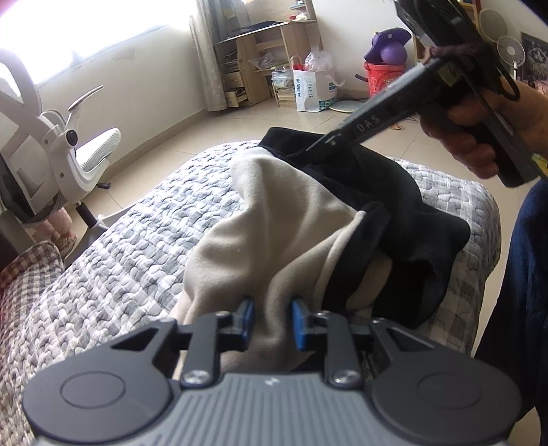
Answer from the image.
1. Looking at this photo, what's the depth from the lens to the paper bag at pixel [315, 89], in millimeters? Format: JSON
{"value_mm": 1519}
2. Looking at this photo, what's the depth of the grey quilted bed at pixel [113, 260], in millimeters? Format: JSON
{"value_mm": 295}
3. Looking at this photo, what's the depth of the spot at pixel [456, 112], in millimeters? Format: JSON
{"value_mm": 127}
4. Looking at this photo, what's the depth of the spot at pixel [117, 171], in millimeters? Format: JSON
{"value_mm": 1850}
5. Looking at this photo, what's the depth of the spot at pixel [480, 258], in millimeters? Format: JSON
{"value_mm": 185}
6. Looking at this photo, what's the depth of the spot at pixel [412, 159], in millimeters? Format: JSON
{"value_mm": 1034}
